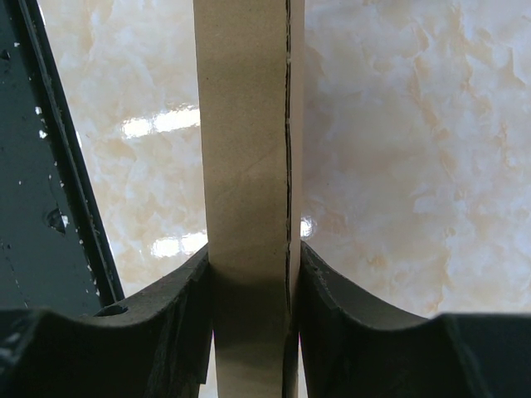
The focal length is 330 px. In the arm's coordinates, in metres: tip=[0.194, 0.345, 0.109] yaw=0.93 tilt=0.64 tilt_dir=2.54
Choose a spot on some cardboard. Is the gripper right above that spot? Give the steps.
Cardboard: at (250, 45)
Going straight down, the gripper lands at: (257, 245)
Error right in the picture ~ 0.000 m
Error up in the picture ~ 0.077 m
Picture right, in the arm's axes = (cos(yaw), sin(yaw)) = (cos(0.93), sin(0.93)) = (0.598, 0.802)
Picture up, in the arm's axes = (-sin(yaw), cos(yaw)) = (-0.802, 0.598)
Move = error right * picture right + error up * picture up = 0.000 * (0.598, 0.802) + 0.077 * (-0.802, 0.598) = (-0.062, 0.046) m
Target = tip + move = (0.194, 0.345) + (-0.062, 0.046) = (0.132, 0.391) m
Distance to move = sqrt((-0.062)**2 + 0.046**2) = 0.077 m
Lined up (within 0.02 m)? 0.077 >= 0.02, so no
